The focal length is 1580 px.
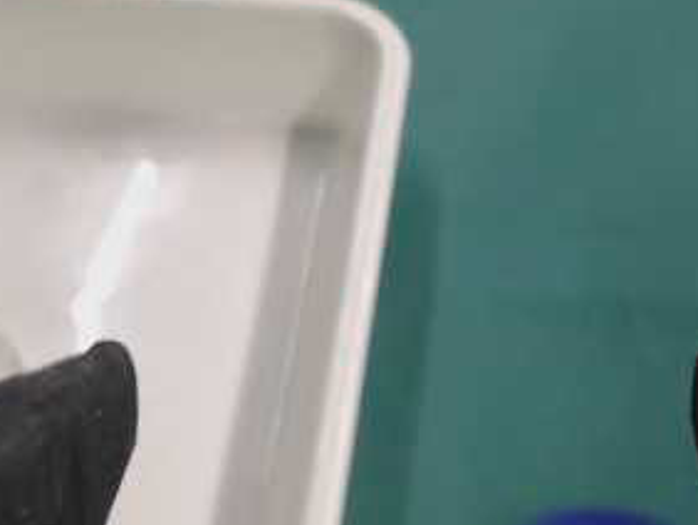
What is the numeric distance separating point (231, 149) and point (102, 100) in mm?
50

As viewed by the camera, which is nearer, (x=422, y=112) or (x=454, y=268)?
(x=454, y=268)

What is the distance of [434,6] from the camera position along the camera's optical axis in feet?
1.901

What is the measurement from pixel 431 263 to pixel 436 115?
0.066 metres

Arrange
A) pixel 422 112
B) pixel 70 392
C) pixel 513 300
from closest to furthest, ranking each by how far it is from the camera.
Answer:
1. pixel 70 392
2. pixel 513 300
3. pixel 422 112

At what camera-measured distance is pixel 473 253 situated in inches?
19.94

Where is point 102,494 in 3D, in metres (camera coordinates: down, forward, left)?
(0.023, 0.155, 0.024)

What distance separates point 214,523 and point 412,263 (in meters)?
0.110

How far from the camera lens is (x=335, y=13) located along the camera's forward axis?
521 mm

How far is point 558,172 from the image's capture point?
527mm

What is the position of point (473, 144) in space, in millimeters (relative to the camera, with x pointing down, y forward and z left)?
(-40, 536, -42)

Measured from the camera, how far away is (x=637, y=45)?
1.848 ft

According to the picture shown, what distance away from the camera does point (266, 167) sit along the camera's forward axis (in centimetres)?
53.3

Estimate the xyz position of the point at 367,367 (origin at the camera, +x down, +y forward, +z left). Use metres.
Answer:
(0.032, 0.480, -0.006)

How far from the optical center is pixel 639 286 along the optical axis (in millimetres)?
496

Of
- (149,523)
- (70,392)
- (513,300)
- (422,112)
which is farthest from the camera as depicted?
(422,112)

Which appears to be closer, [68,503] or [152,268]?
[68,503]

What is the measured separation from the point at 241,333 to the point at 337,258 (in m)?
0.040

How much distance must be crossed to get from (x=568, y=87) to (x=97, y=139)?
16.4cm

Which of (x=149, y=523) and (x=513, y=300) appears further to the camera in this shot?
(x=513, y=300)

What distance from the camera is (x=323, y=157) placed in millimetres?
534

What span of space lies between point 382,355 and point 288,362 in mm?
29

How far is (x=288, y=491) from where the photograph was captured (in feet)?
1.417
